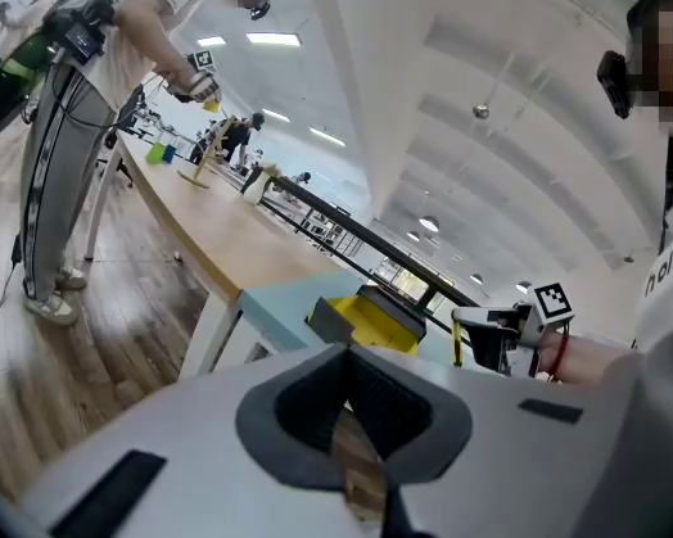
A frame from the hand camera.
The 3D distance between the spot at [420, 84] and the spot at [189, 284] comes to 3.81 m.
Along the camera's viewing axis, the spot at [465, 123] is 2.35 m out.
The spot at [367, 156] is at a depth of 2.79 m.
